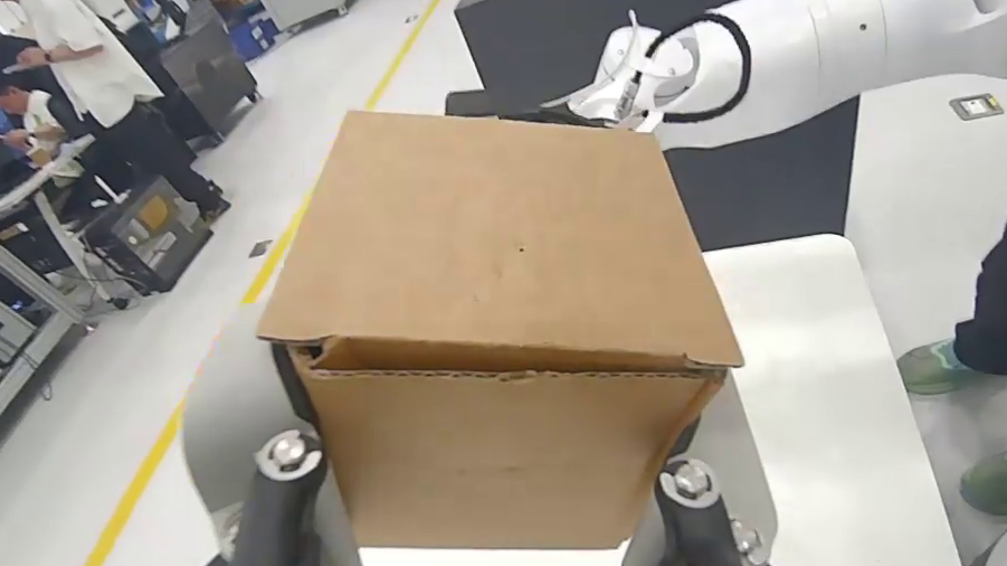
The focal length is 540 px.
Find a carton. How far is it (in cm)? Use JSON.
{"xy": [494, 308], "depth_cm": 9.3}
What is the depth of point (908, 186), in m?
1.504
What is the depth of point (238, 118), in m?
4.322
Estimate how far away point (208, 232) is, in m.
3.004
